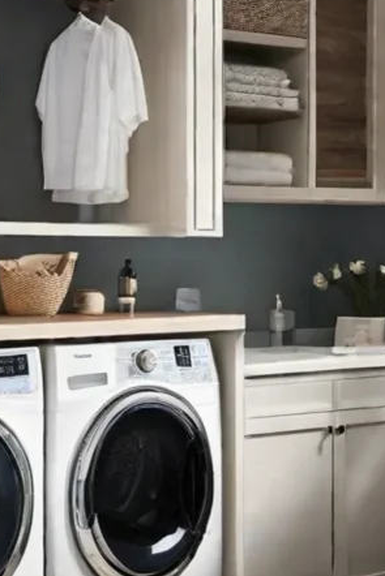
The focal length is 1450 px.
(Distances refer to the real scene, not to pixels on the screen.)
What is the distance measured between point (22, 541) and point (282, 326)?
1.71m

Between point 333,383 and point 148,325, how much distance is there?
861 mm

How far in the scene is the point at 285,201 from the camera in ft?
16.6

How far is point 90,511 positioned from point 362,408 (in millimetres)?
1206

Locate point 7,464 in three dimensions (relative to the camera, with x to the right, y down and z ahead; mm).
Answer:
(-484, 462, 3795)

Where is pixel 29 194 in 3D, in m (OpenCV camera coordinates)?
(-0.51, -0.29, 4.53)

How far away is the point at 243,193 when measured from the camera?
4937 mm

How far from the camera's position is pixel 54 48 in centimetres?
450

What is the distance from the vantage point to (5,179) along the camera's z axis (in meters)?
4.48

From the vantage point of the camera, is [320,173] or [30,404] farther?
[320,173]

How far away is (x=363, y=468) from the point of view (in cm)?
480

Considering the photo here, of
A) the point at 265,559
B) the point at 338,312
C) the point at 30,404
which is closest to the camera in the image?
the point at 30,404

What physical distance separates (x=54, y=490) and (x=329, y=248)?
1.98 meters

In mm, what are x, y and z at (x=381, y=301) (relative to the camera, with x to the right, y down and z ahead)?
(715, 52, 5468)

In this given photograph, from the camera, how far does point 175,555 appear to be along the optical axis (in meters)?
4.13

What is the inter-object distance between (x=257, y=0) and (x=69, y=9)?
0.74 meters

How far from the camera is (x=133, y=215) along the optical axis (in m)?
4.70

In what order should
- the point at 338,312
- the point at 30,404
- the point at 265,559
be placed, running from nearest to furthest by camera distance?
the point at 30,404
the point at 265,559
the point at 338,312

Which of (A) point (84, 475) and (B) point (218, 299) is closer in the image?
(A) point (84, 475)

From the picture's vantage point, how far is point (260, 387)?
450cm

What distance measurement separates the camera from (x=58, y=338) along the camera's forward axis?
394cm

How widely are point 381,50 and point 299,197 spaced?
0.71 metres

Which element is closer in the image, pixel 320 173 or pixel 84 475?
pixel 84 475
